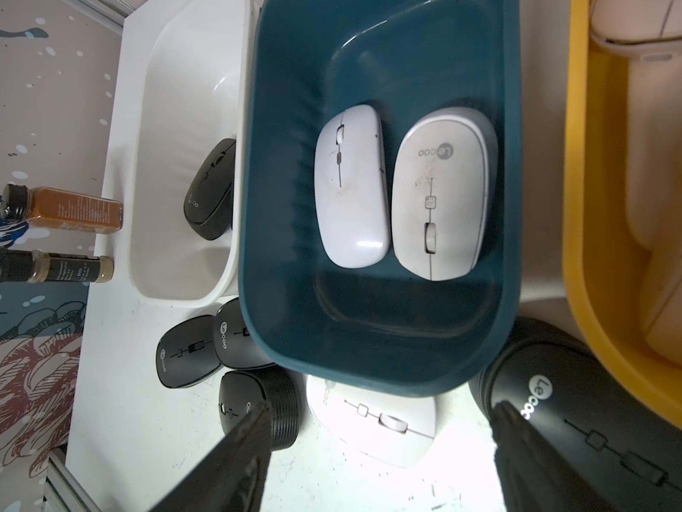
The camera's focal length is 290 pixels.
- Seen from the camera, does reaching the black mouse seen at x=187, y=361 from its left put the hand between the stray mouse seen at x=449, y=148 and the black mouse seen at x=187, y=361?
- No
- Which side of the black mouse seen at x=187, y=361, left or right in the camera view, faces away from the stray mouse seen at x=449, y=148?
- Left
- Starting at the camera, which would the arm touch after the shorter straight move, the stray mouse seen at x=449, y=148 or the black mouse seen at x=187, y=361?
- The stray mouse
